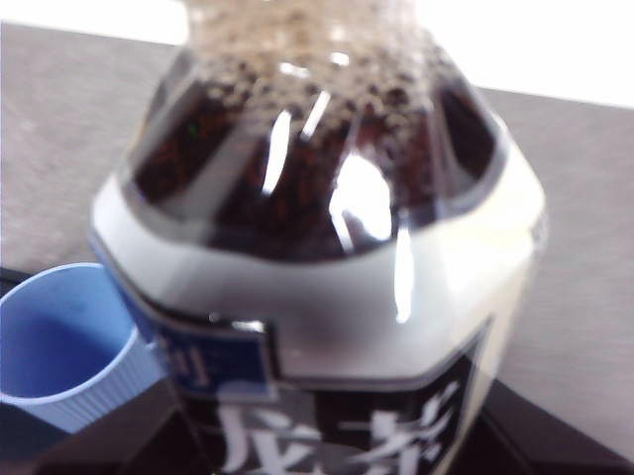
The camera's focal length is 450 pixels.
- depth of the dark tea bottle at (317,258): 13 centimetres
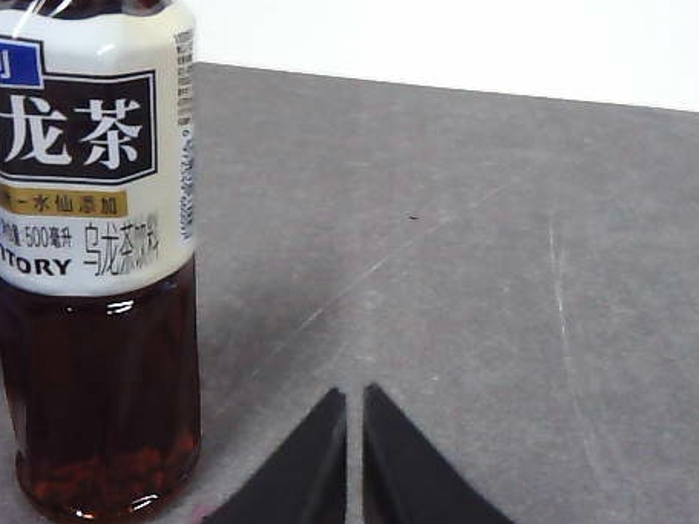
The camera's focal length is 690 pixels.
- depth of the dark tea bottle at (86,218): 18 centimetres
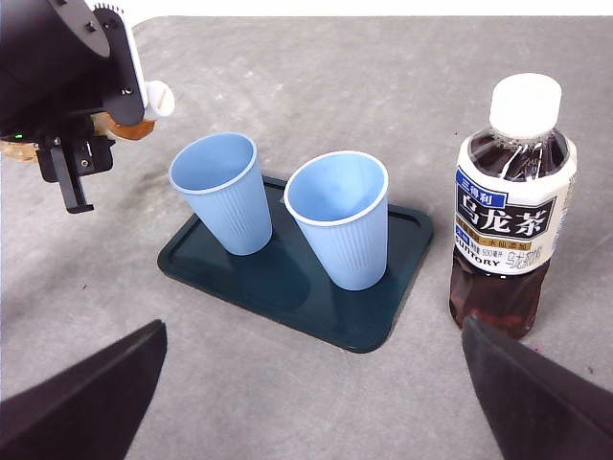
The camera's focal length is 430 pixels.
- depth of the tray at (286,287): 42 centimetres
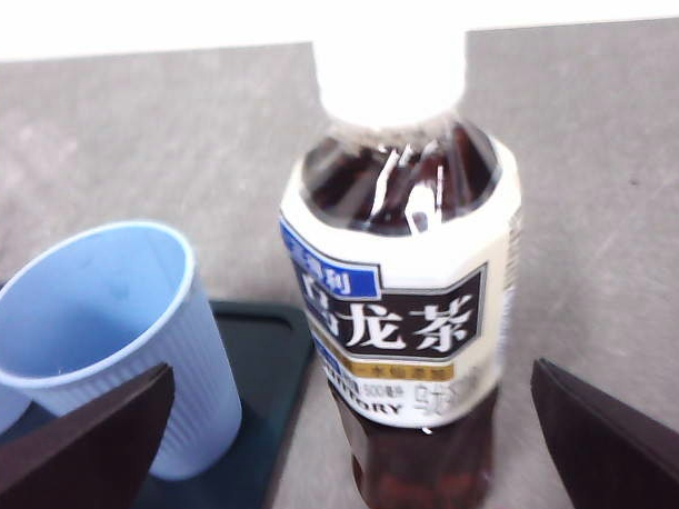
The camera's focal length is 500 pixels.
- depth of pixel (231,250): 37 centimetres
